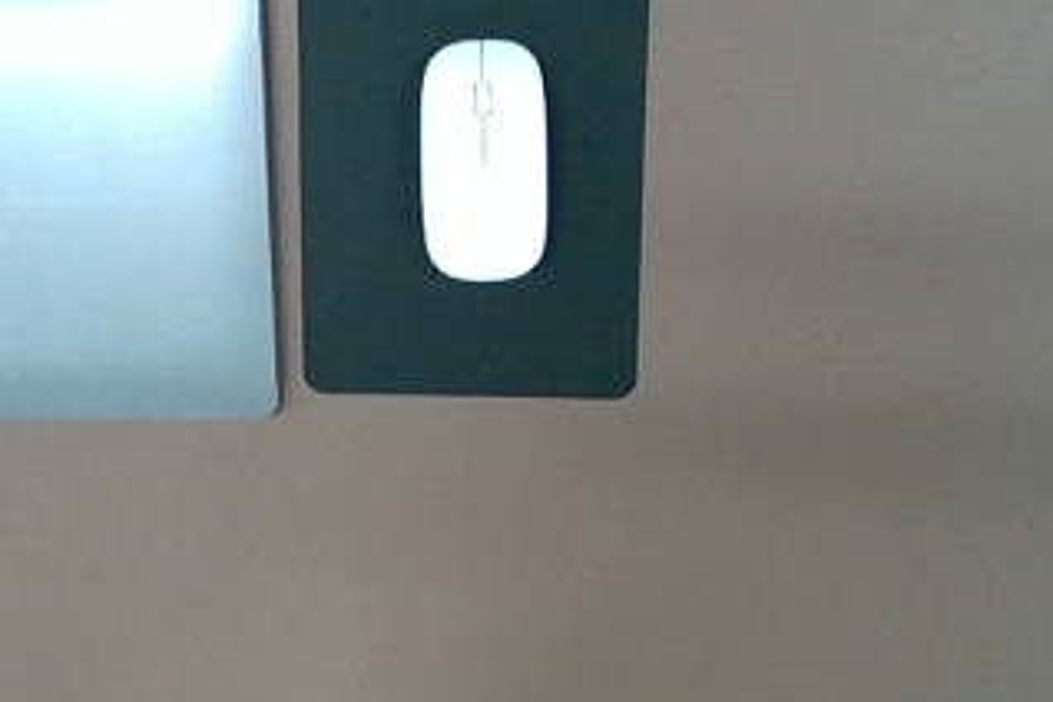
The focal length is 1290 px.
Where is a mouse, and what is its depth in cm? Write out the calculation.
Pixel: (485, 94)
Endpoints: (485, 41), (485, 283)
Size in the image = 283 − 41 = 242 px
Real size ≈ 11.2 cm
Distance from the camera = focal length × real size ÷ size in the image = 1290 × 11.2 ÷ 242 = 59.7 cm
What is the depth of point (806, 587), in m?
0.642
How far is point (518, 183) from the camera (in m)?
0.596
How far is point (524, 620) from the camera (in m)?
0.658
